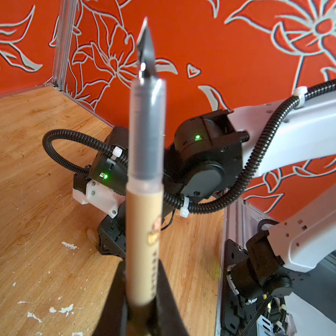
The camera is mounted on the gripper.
Prompt: The spot at (260,109) and the tan pen near (144,219): which one is nearer to the camera?
Response: tan pen near (144,219)

Prompt: Tell me if the spot at (45,303) is farther away than the spot at (322,70).
Response: No.

Prompt: What's the straight distance from the tan pen near (144,219) over to the spot at (322,70), in centimeters? Digits only.
Response: 61.9

Prompt: Which one is closer to the lens, the spot at (263,33) or the spot at (6,139), in this image?
Response: spot at (6,139)

Prompt: I'd like to know the distance between the spot at (6,139) and the spot at (263,33). Give it in centimeters. Digits only.
Response: 65.8

